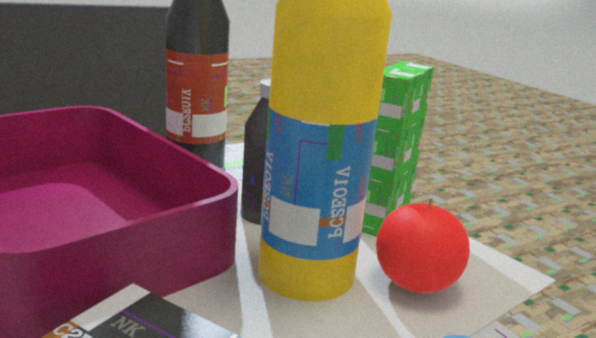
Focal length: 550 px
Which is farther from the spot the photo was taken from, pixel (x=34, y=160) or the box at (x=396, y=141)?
pixel (x=34, y=160)
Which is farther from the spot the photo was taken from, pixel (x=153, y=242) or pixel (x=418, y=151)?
pixel (x=418, y=151)
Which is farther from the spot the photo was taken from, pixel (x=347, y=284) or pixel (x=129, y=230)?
pixel (x=347, y=284)
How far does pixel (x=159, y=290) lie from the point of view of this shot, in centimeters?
44.6 cm
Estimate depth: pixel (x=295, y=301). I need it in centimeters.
46.2 cm
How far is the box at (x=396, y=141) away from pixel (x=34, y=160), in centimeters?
42.0 cm
